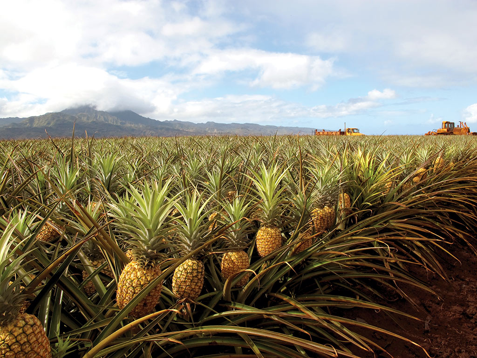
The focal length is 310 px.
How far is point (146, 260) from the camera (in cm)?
82.0
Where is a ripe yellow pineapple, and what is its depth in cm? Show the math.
Position in the image: (143, 242)
Edges: (136, 317), (148, 185)
Apparent size = sqrt((148 - 136)**2 + (317 - 185)**2) = 133 px
True size ~ 35.5 cm
Distance = focal length * true size / apparent size = 310 * 35.5 / 133 = 82.7 cm
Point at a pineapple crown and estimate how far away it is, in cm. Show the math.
Position in the image: (146, 217)
Edges: (141, 256), (152, 182)
Apparent size = sqrt((152 - 141)**2 + (256 - 182)**2) = 75 px
True size ~ 20.3 cm
Distance = focal length * true size / apparent size = 310 * 20.3 / 75 = 83.9 cm
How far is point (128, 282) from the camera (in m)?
0.78
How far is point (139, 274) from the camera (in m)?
0.79
